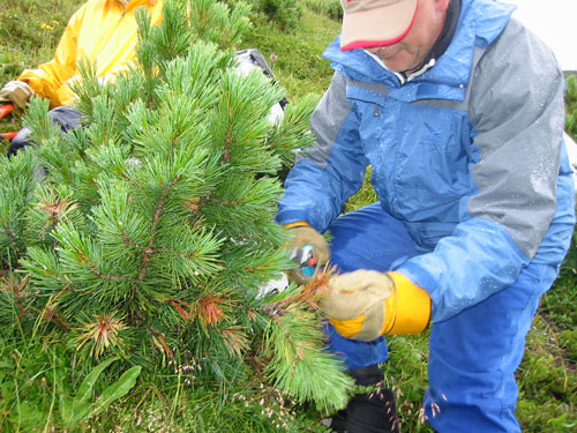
(1) How far do you reckon the broad green leaf at (x=90, y=382) is from the tan work glove at (x=375, y=305) (cm)?
Solution: 43.0 centimetres
(2) Distance of the yellow glove cuff at (x=406, y=307) from camera < 240 centimetres? (Y/N)
Solution: Y
(3) Tell me the distance from the viewpoint to the grey jacket sleeve at (x=516, y=135). [cm]
Solution: 103.0 centimetres
(4) distance camera the broad green leaf at (x=90, y=382)
[cm]
Solution: 87.4 centimetres
(5) Is the tan work glove at (x=375, y=305) nearer the camera than the point at (x=425, y=234), or is it the reverse?
Solution: the tan work glove at (x=375, y=305)
(6) Depth estimate for the point at (x=339, y=162), please. [cm]
Solution: 136.3 centimetres
(7) Which is the more faraway one, the point at (x=428, y=51) or the point at (x=172, y=24)?
Solution: the point at (x=428, y=51)
